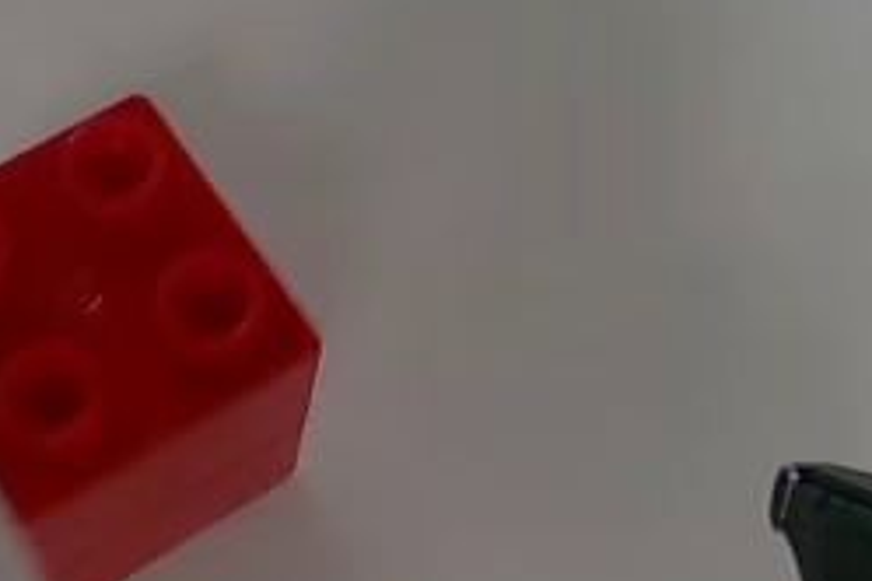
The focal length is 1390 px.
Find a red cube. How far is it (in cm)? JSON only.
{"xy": [117, 355], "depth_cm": 11.9}
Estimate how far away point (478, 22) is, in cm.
17.5
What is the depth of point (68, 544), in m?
0.12
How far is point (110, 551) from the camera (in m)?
0.13
